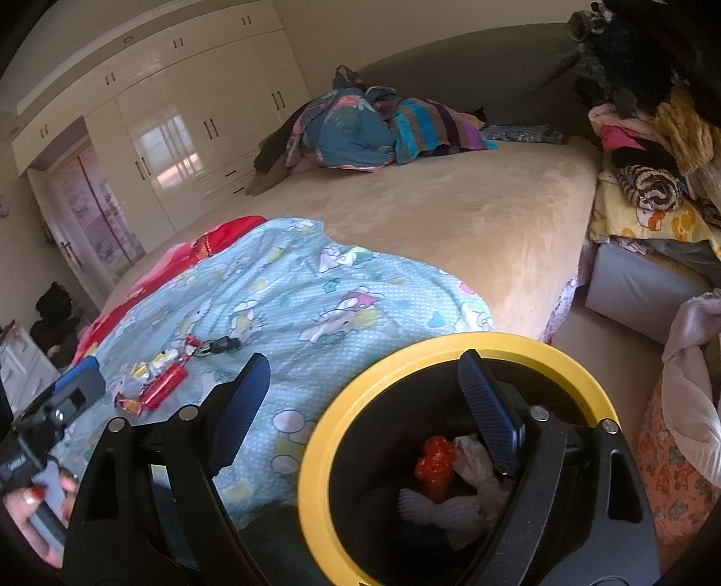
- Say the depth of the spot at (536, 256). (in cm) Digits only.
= 44.5
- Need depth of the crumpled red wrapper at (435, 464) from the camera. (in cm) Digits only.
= 31.5
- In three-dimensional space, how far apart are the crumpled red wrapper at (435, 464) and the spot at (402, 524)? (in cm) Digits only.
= 9.9
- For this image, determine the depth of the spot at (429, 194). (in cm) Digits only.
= 68.3
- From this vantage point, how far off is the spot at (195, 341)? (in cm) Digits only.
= 42.7
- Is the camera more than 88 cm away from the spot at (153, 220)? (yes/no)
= yes
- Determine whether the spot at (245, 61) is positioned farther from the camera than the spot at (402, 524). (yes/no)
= yes
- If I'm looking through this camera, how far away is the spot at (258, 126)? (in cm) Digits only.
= 250.5
